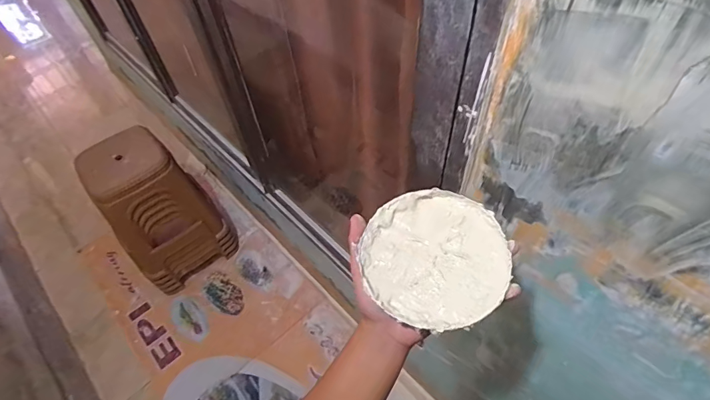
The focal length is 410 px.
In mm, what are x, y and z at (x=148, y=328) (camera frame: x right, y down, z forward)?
(-780, 484, 1532)

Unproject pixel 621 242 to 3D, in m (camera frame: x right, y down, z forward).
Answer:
(0.279, 0.044, 0.425)

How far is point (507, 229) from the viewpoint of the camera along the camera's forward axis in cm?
54.9

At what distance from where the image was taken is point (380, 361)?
41.8cm

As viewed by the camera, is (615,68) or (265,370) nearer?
(615,68)

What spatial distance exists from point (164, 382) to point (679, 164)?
1625 millimetres

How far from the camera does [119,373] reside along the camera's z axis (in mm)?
1427

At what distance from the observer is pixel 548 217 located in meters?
0.483

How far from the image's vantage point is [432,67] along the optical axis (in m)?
0.497

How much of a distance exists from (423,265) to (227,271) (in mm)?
1426

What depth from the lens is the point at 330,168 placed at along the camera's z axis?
6.129 ft

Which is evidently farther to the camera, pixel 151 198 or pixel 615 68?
pixel 151 198

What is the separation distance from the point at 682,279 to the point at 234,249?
1592 mm

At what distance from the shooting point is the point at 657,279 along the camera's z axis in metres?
0.418

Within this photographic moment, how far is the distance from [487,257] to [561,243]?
0.138m

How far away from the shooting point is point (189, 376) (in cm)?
142.1

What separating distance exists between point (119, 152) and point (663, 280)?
141.9cm

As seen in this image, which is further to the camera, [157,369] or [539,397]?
[157,369]

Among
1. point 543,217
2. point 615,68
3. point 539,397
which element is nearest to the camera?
point 615,68

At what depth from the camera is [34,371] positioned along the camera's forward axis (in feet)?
4.314

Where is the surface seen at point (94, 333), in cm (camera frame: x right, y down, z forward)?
(-100.6, 51.7, 157.1)

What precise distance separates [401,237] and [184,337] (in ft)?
4.557

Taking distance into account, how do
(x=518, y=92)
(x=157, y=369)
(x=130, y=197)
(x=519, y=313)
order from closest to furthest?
(x=518, y=92)
(x=519, y=313)
(x=130, y=197)
(x=157, y=369)
